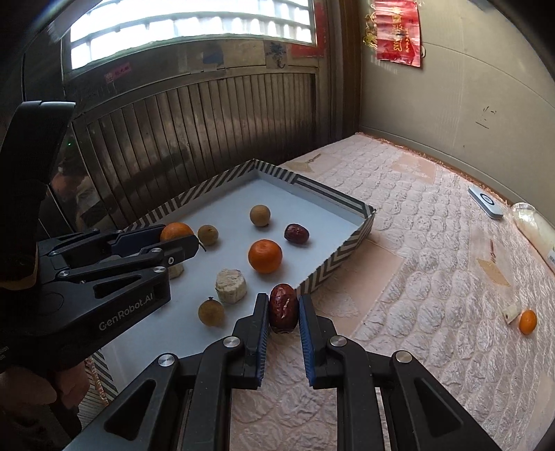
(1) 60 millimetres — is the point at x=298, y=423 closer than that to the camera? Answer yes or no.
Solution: no
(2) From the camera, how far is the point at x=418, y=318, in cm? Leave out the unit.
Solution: 16.8
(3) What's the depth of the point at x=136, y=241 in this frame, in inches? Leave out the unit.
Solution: 5.7
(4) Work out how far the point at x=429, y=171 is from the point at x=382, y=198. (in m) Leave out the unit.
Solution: 0.224
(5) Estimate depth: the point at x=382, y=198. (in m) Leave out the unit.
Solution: 0.308
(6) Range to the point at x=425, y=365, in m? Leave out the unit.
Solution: 0.134
